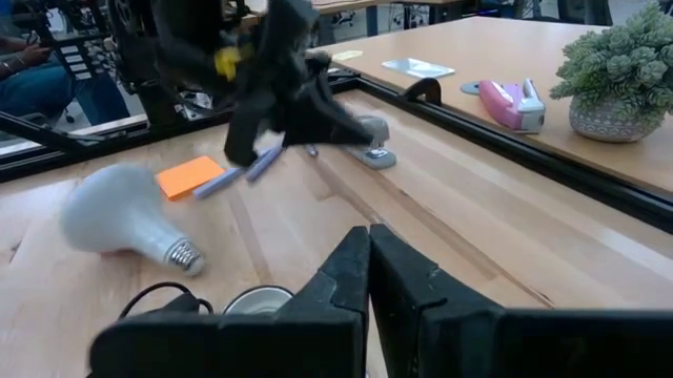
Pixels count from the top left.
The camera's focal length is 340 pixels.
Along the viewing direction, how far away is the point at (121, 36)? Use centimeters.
46.5
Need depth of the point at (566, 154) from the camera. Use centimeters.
40.9
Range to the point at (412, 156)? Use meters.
0.434
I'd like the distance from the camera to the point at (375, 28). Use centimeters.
313.6
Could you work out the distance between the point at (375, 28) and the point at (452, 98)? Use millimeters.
2850
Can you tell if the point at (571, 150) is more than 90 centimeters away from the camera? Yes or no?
no
